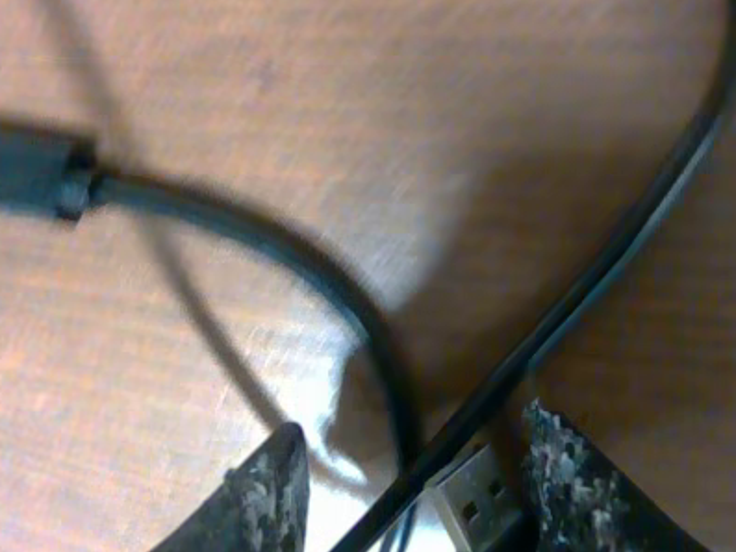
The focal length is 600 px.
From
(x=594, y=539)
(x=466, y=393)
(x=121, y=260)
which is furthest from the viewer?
(x=121, y=260)

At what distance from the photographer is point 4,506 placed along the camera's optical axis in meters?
0.140

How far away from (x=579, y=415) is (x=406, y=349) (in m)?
0.029

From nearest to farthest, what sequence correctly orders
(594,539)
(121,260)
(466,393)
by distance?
(594,539)
(466,393)
(121,260)

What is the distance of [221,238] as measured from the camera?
111 millimetres

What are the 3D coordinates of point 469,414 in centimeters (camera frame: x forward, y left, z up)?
(9.8, -1.7, -2.3)

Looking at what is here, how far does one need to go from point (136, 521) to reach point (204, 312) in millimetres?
48

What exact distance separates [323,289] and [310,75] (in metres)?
0.036

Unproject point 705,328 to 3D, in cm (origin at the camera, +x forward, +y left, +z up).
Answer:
(8.4, -4.9, -0.8)

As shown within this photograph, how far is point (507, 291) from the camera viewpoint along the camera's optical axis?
0.094 m

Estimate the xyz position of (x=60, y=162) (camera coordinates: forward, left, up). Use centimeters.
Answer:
(11.8, 5.8, 2.2)

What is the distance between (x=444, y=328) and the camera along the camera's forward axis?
0.098 m

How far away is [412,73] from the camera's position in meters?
0.094

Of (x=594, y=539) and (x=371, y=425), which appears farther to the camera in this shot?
(x=371, y=425)

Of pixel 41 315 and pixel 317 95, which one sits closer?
pixel 317 95

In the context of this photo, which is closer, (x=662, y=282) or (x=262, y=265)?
(x=662, y=282)

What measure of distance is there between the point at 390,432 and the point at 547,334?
1.27 inches

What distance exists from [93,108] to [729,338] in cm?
11.7

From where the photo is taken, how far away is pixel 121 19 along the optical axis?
113mm

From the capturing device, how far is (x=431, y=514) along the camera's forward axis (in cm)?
10.3

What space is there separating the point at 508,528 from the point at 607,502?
2.9 centimetres

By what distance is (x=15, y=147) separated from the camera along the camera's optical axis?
0.122 meters

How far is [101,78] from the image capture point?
0.116 metres
